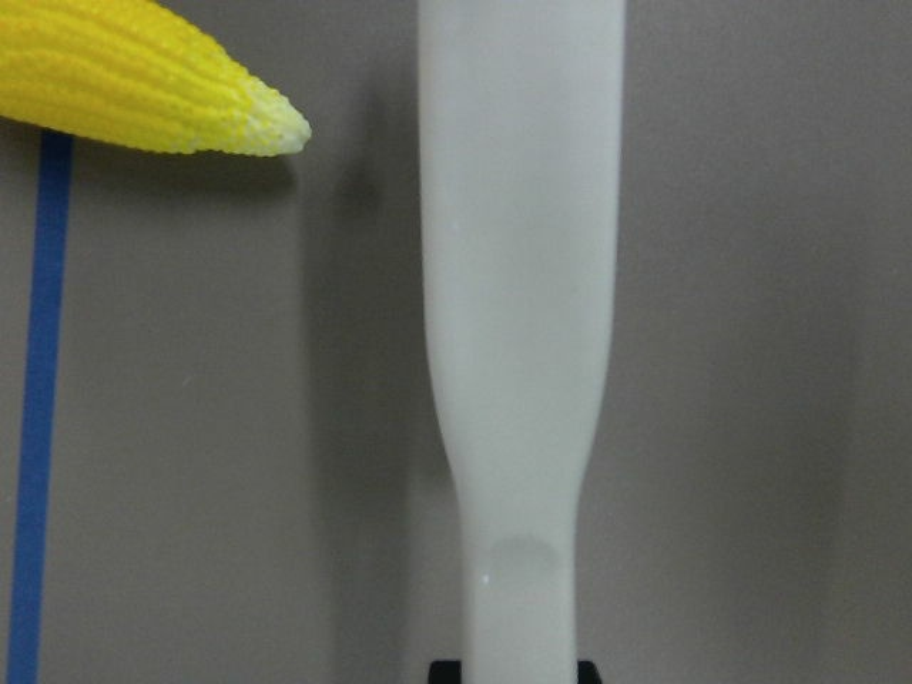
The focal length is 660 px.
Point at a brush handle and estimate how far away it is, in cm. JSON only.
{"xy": [520, 77], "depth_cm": 11.1}
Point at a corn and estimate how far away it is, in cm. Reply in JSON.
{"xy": [121, 71], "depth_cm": 18.2}
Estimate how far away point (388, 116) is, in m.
0.222
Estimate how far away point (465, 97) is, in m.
0.113
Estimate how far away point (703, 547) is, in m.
0.240
